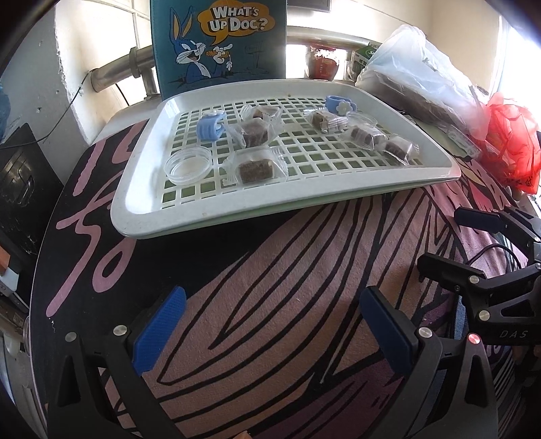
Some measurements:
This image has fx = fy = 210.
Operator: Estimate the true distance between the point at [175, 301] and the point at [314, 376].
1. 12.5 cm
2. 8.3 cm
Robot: 2.
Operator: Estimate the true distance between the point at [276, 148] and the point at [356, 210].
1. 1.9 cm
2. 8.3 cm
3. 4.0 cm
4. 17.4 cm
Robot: 2.
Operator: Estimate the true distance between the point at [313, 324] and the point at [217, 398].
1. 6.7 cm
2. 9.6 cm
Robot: 1.
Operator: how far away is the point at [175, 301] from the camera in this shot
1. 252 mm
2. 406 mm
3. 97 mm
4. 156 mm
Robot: 3.
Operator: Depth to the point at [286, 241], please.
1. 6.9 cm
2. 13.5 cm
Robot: 2.
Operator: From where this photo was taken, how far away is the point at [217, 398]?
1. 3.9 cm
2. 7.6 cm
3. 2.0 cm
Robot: 2.
